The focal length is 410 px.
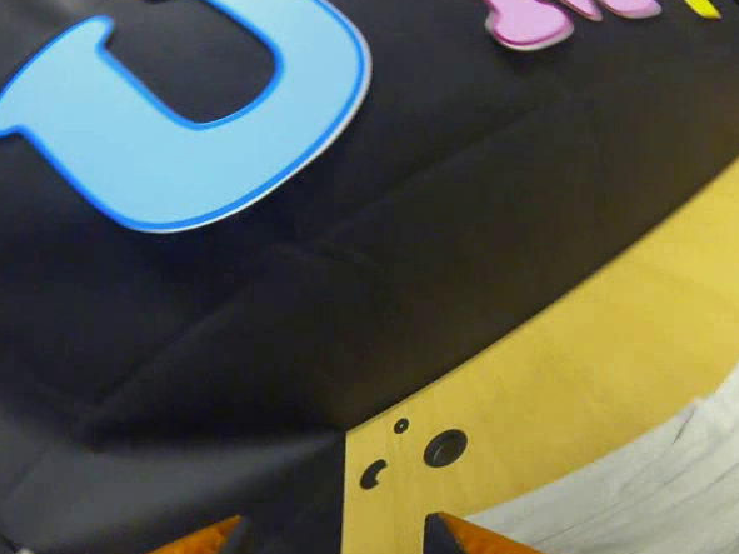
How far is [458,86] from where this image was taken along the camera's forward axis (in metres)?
0.37

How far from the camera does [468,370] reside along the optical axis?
20.71 inches

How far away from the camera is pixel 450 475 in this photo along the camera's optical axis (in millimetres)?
351

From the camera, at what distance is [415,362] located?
0.53 m

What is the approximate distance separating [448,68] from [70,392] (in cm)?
62.7

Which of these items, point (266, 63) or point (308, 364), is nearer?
point (266, 63)

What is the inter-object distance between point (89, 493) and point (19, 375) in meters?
0.23

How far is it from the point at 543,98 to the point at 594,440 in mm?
404

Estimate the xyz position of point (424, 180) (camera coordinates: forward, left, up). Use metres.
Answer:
(0.405, -0.058, 0.115)

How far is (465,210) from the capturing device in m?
0.43

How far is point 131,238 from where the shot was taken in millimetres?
356

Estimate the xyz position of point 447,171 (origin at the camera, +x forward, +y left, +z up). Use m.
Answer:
(0.404, -0.082, 0.127)

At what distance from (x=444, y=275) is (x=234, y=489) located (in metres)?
0.47

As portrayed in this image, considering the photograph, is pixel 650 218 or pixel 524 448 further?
pixel 650 218

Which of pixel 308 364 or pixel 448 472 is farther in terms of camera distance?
pixel 308 364

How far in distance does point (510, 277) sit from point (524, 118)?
8.91 inches

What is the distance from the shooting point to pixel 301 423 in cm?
51.5

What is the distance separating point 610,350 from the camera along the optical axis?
1.258 feet

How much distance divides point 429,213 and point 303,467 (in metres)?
0.44

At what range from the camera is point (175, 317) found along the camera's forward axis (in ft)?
1.37

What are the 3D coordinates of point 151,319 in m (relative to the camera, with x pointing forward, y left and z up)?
(0.409, 0.249, -0.048)
